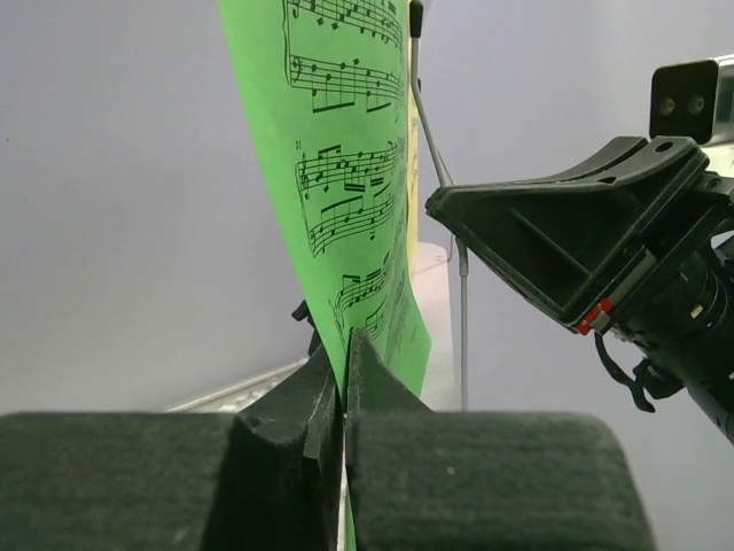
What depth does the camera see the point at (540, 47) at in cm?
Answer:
Looks like 66.4 cm.
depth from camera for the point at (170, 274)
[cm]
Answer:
Approximately 66.2 cm.
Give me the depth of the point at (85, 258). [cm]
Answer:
55.2 cm or so.
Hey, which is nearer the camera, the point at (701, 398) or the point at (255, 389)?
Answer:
Looks like the point at (701, 398).
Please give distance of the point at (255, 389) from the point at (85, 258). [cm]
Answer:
Approximately 45.9 cm.
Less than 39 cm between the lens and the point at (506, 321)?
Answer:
No
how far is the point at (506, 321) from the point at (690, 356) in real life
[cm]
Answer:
They're about 54.3 cm apart.
